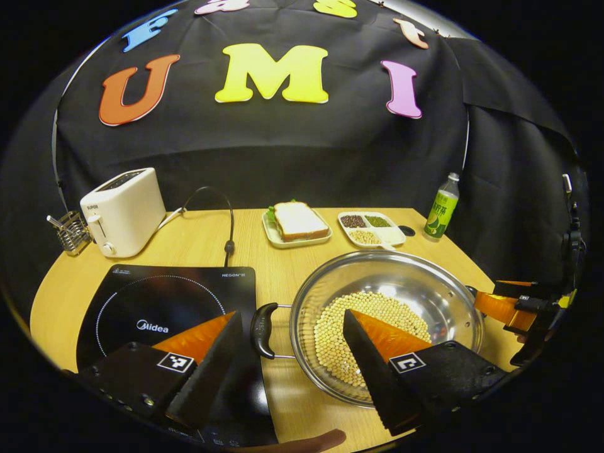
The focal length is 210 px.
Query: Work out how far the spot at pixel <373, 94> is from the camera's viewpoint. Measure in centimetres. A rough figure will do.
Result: It's 51 cm away.
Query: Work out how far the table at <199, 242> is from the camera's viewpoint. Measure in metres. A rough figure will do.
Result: Somewhere near 0.40 m.
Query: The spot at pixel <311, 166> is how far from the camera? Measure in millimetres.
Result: 621 mm from the camera.
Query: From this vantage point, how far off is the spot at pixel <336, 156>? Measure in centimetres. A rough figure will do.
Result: Around 62 cm.
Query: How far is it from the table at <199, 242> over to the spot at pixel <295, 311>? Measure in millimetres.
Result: Estimated: 312 mm.
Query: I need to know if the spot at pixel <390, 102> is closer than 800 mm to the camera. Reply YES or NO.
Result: YES
